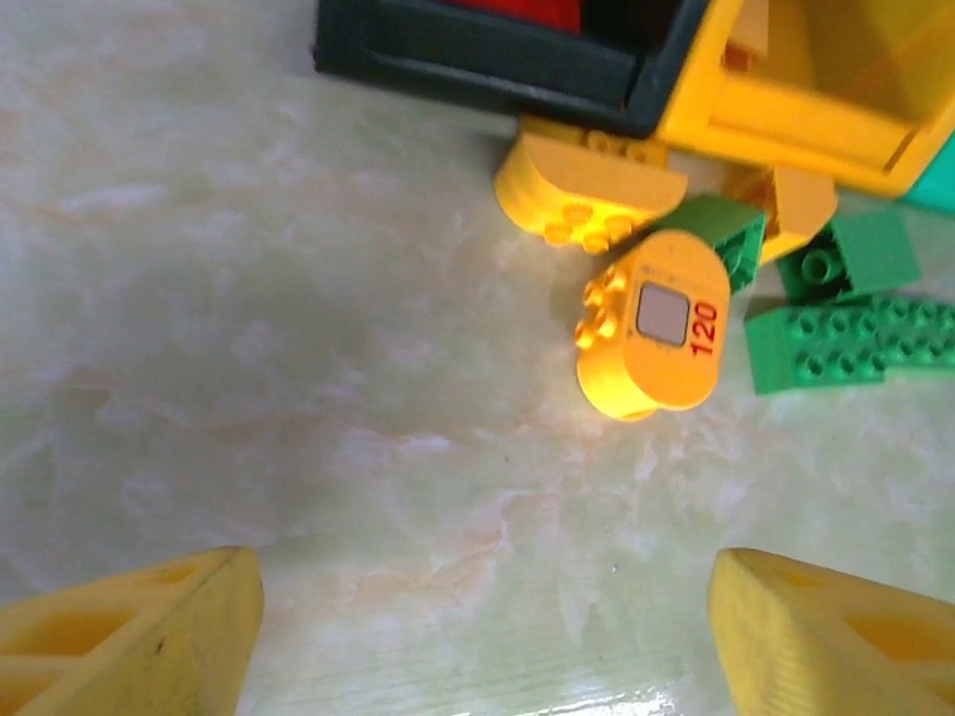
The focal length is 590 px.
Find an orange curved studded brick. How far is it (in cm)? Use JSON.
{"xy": [651, 334], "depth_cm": 19.1}
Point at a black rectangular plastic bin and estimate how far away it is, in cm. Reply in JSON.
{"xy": [608, 81], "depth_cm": 19.9}
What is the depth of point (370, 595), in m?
0.179
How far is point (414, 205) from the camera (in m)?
0.211
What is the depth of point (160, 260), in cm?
18.1
